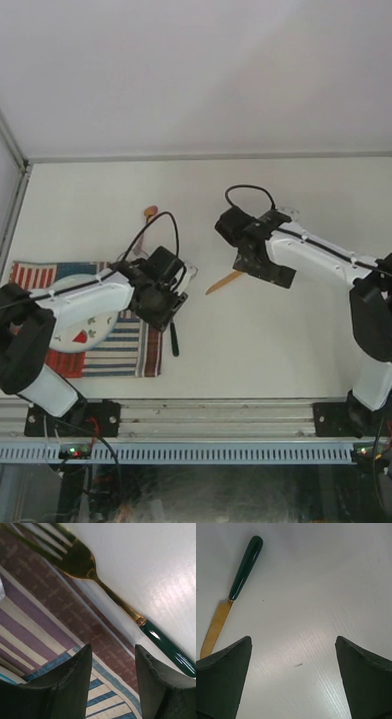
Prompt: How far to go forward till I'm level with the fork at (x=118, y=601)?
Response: 1.9 cm

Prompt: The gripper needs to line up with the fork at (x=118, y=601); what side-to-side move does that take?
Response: right: 0.5 cm

